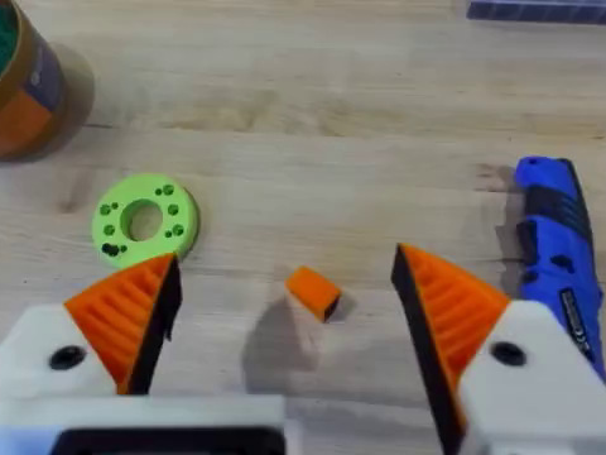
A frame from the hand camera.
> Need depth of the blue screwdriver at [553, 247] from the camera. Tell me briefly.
The estimated depth of the blue screwdriver at [553, 247] from the camera is 358 millimetres.
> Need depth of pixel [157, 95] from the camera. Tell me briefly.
The estimated depth of pixel [157, 95] from the camera is 449 millimetres.
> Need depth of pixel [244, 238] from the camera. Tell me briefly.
The estimated depth of pixel [244, 238] from the camera is 406 millimetres.
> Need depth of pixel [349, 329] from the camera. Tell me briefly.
The estimated depth of pixel [349, 329] from the camera is 382 millimetres.
